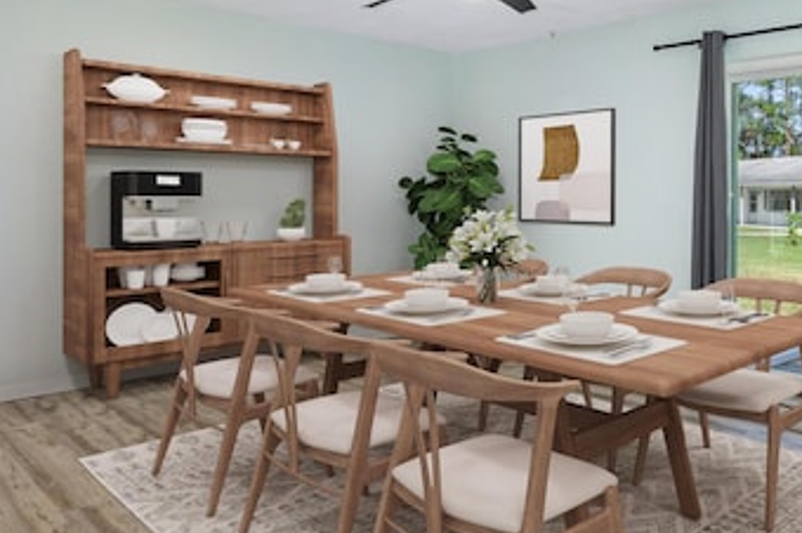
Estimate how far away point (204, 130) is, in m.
4.914
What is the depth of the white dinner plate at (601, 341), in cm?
227.3
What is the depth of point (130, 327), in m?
4.469
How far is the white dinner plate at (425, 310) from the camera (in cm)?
284.5
